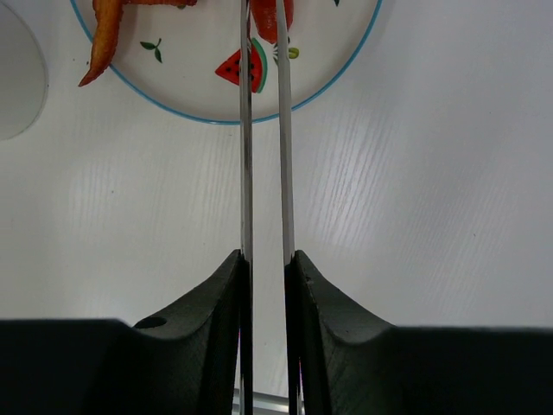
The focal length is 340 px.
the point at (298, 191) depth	272 millimetres
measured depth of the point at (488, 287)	300 millimetres
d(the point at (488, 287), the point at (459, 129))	147 millimetres
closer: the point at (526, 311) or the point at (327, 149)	the point at (327, 149)
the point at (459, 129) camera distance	258 millimetres
